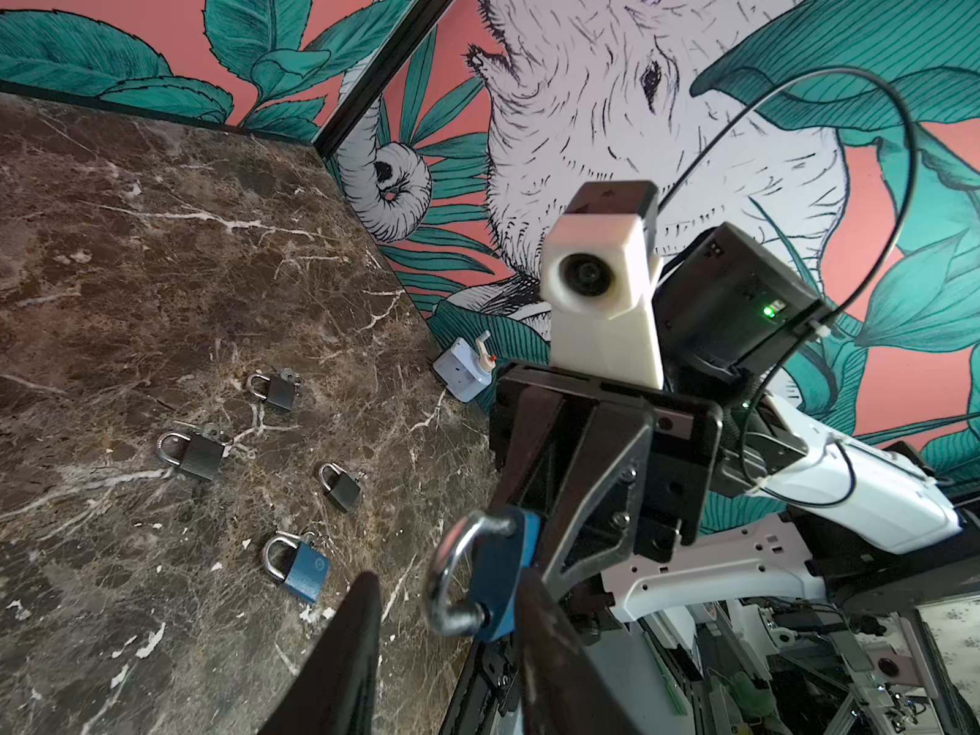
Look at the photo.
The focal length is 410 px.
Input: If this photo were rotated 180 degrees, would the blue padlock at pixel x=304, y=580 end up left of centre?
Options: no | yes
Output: no
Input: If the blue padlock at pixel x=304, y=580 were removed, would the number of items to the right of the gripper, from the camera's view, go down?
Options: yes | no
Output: no
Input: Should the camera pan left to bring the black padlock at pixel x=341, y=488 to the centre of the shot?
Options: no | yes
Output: yes
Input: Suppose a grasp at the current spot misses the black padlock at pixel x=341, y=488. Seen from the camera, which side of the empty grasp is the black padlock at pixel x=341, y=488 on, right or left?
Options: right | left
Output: left
